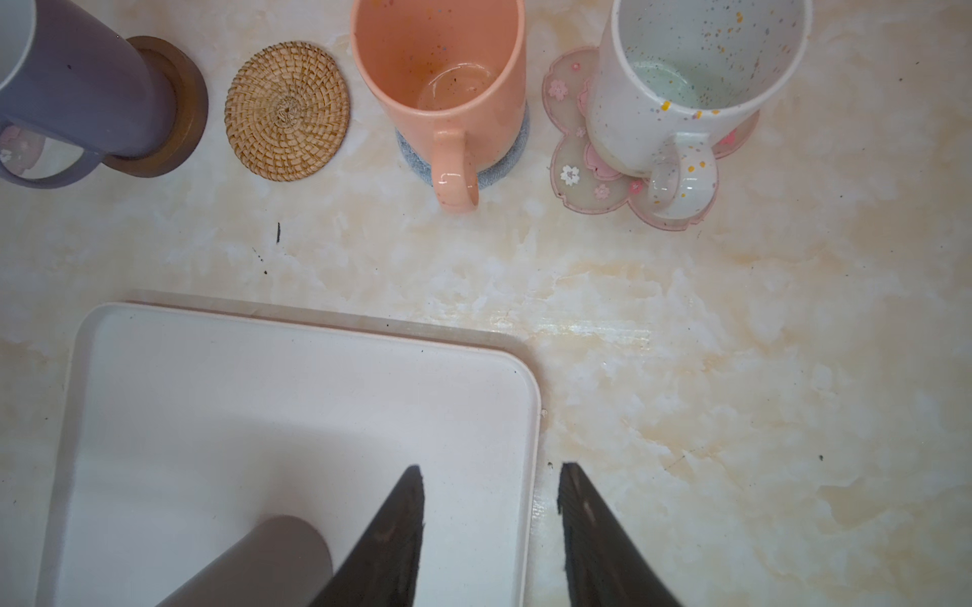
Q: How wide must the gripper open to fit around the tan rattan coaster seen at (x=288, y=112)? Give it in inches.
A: 4.2 in
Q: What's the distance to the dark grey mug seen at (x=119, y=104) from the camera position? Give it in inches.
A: 9.7 in
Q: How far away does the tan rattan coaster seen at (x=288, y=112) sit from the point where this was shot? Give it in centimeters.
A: 28.0 cm
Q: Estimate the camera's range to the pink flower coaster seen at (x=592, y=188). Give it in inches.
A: 10.1 in
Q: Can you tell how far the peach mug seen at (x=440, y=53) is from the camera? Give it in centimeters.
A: 24.3 cm
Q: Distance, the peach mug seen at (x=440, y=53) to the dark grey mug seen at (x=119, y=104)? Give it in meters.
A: 0.235 m
